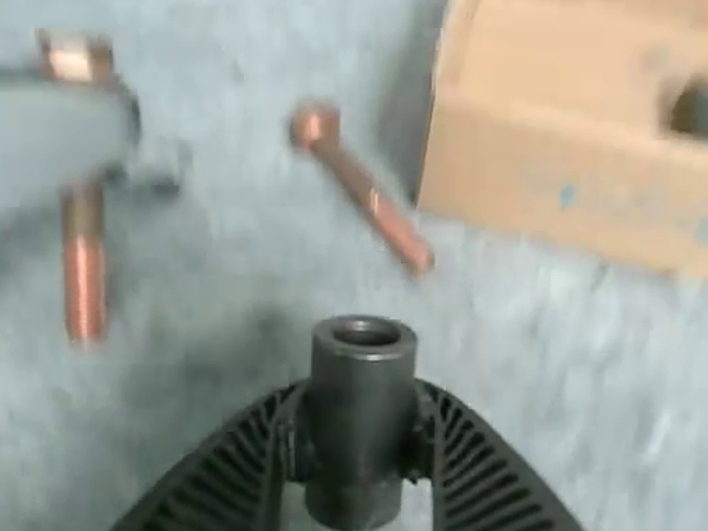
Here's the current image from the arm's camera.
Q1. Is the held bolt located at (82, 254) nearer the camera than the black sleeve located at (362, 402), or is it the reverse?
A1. It looks like the black sleeve is nearer.

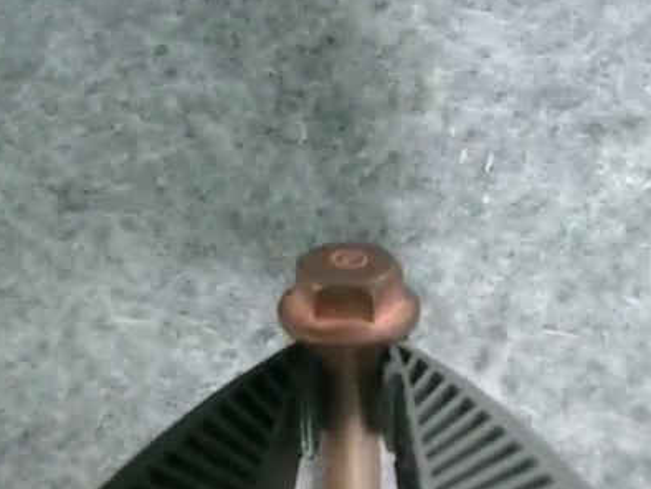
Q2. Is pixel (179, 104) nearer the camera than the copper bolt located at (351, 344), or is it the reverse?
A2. It looks like the copper bolt located at (351, 344) is nearer.

